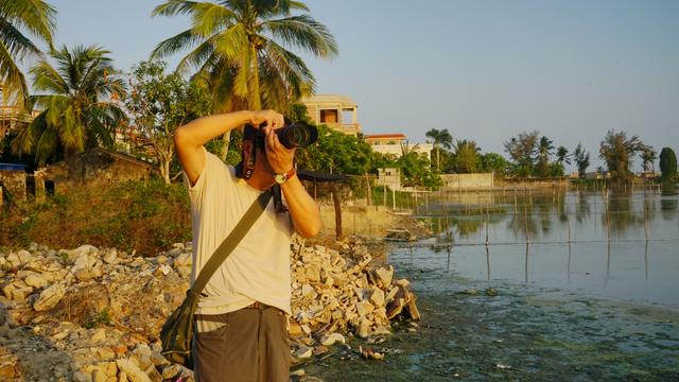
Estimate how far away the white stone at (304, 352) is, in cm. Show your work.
Opposite edges: (292, 353), (313, 353)
Actual size ≈ 25.3 cm
Size in the image = 313 - 292 = 21 px
Focal length ≈ 550 px
Distance = focal length * actual size / size in the image = 550 * 25.3 / 21 = 662.6 cm
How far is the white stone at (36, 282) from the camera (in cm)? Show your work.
Opposite edges: (25, 277), (47, 285)
Actual size ≈ 27.5 cm
Size in the image = sqrt((47 - 25)^2 + (285 - 277)^2) = 23 px
Distance = focal length * actual size / size in the image = 550 * 27.5 / 23 = 657.6 cm
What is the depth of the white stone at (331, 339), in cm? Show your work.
Opposite edges: (320, 340), (345, 337)
Actual size ≈ 33.5 cm
Size in the image = sqrt((345 - 320)^2 + (340 - 337)^2) = 25 px
Distance = focal length * actual size / size in the image = 550 * 33.5 / 25 = 737.0 cm
